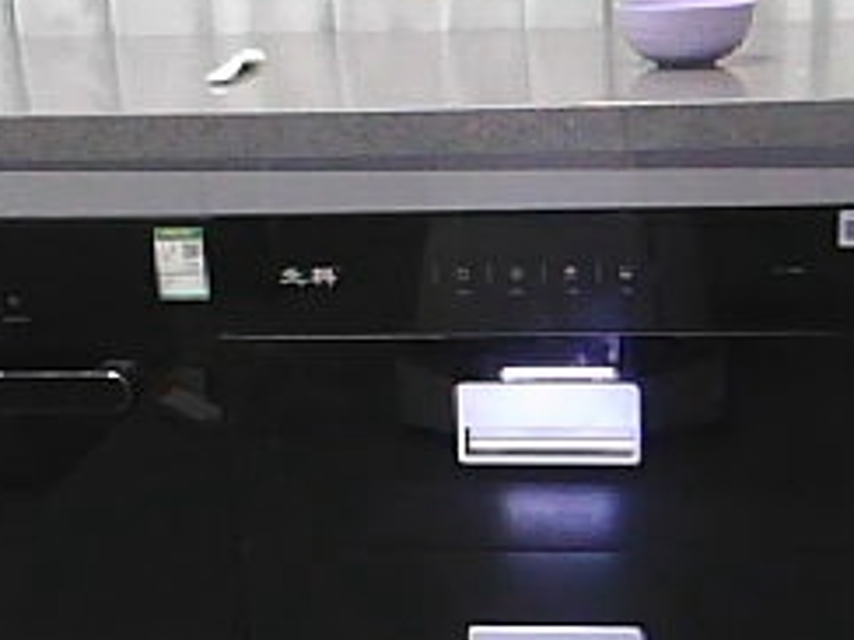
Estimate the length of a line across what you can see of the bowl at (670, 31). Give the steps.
Real size ≈ 11.0 cm
Opposite edges: (624, 31), (747, 31)
Apparent size = 747 − 624 = 123 px
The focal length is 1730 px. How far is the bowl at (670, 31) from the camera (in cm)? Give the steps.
Distance from the camera = focal length × real size / apparent size = 1730 × 11.0 / 123 = 154.7 cm
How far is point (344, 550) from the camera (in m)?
1.573
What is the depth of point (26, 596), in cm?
162.4
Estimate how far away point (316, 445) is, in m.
1.539
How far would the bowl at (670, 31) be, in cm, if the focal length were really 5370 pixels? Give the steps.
Distance from the camera = focal length × real size / apparent size = 5370 × 11.0 / 123 = 480.2 cm
